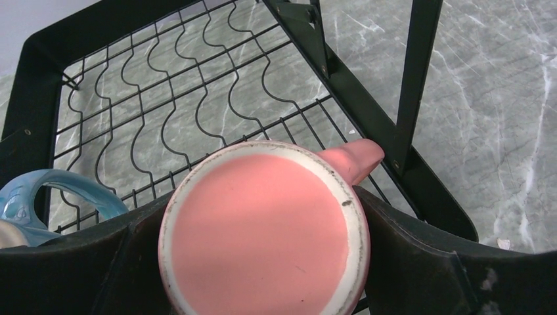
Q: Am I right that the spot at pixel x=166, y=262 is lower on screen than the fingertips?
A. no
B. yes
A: B
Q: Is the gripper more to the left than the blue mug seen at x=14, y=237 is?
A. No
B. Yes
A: A
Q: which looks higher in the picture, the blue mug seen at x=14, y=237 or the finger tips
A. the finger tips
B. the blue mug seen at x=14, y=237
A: A
